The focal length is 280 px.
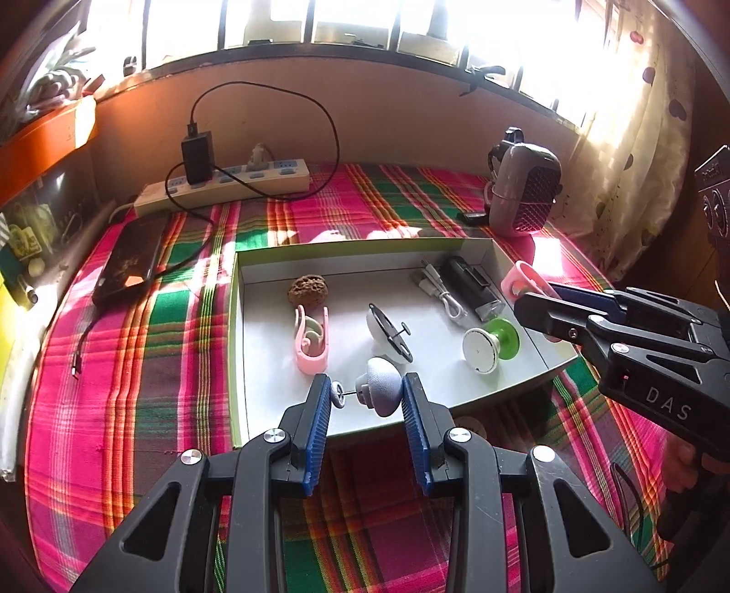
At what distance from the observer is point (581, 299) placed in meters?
0.124

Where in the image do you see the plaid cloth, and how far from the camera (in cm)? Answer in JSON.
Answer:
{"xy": [136, 365], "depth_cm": 15.7}

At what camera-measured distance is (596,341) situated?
0.272 feet

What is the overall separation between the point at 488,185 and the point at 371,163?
231mm

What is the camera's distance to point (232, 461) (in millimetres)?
71

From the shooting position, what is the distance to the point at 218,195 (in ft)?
1.009

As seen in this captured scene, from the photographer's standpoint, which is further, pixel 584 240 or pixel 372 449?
pixel 584 240

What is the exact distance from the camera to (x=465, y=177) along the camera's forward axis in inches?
19.36

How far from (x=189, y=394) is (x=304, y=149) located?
1.361ft

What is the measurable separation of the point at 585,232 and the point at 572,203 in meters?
0.085

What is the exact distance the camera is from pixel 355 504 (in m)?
0.127

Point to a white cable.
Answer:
(437, 292)

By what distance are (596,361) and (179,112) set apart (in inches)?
21.56

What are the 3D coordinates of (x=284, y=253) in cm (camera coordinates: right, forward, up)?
(-6.2, 20.9, 4.4)

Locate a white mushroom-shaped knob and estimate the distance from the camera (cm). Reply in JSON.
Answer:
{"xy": [381, 392], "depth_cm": 10.7}

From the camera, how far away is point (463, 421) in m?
0.149

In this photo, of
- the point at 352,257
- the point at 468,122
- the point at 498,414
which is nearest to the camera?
the point at 498,414

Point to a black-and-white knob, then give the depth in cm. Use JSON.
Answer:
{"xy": [388, 335], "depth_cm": 18.1}

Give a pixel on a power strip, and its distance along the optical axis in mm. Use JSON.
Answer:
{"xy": [223, 188], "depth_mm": 304}

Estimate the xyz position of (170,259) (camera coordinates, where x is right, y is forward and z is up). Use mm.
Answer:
(-199, 236, 52)

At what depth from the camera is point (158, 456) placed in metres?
0.121

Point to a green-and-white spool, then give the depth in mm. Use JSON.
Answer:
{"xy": [489, 348], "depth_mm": 174}

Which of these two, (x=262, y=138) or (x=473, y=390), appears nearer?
(x=473, y=390)
